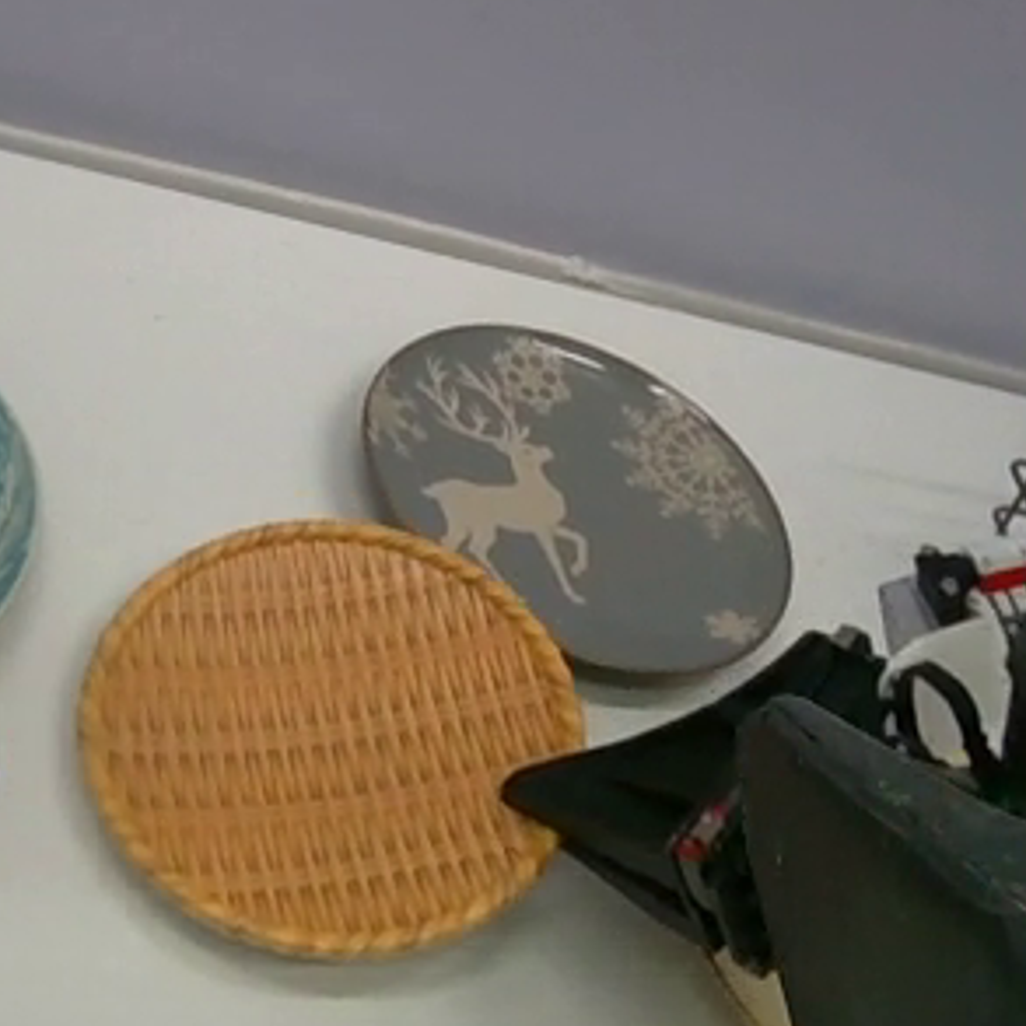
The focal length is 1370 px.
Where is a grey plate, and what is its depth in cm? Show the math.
Position in the image: (527, 449)
Opposite edges: (400, 352), (766, 633)
Size in the image = √((766 - 400)² + (633 - 352)²) = 461 px
Actual size ≈ 21.1 cm
Depth = focal length · actual size / size in the image = 1370 · 21.1 / 461 = 62.7 cm
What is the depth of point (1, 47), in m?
0.664
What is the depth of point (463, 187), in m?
0.753
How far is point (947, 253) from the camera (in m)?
0.824
